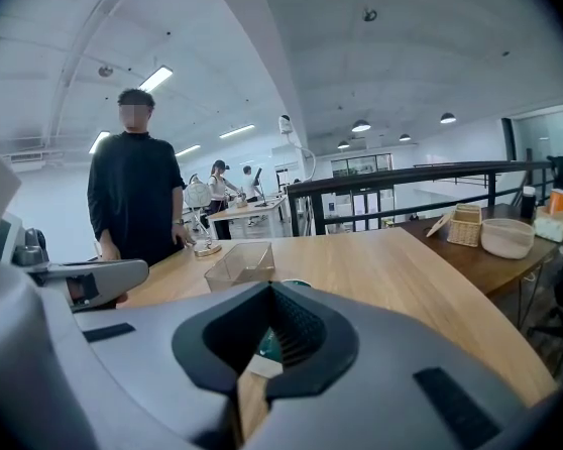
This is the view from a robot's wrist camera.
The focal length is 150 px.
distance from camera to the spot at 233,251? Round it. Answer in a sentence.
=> The spot at 233,251 has a depth from the camera of 50 centimetres.
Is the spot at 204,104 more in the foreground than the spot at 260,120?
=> Yes
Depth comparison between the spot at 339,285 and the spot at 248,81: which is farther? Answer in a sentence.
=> In terms of distance to the camera, between the spot at 339,285 and the spot at 248,81 the larger belongs to the spot at 248,81.
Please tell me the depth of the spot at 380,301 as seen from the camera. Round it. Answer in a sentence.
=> Relative to the camera, the spot at 380,301 sits at a depth of 30 centimetres.
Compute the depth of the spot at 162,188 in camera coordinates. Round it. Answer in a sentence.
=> In camera coordinates, the spot at 162,188 has a depth of 72 centimetres.
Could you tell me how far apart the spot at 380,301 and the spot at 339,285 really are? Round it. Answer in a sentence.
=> The straight-line distance between the spot at 380,301 and the spot at 339,285 is 11 centimetres.
